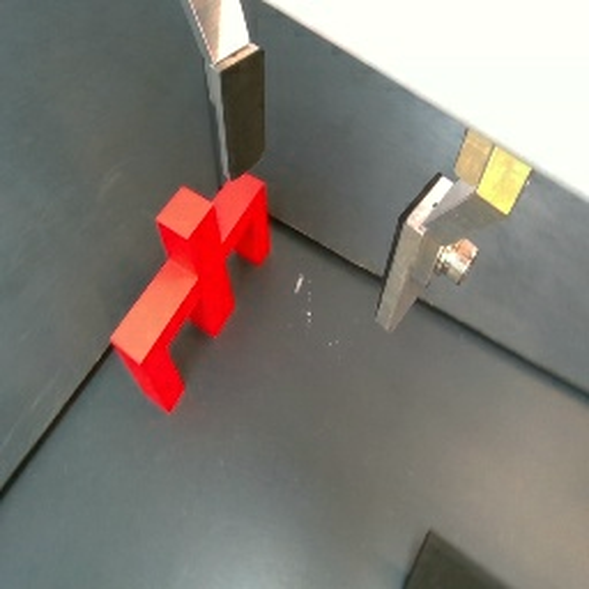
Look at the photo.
Input: Say the depth of the point at (x=14, y=263). Reply in plain English.
Output: In camera coordinates, the point at (x=14, y=263) has a depth of 27.7 cm.
Input: Say the depth of the point at (x=166, y=316). Reply in plain English.
Output: In camera coordinates, the point at (x=166, y=316) has a depth of 25.8 cm.
Input: Say the depth of the point at (x=454, y=532). Reply in plain English.
Output: In camera coordinates, the point at (x=454, y=532) has a depth of 25.2 cm.
Input: Say the depth of the point at (x=33, y=440). Reply in plain English.
Output: In camera coordinates, the point at (x=33, y=440) has a depth of 27.8 cm.
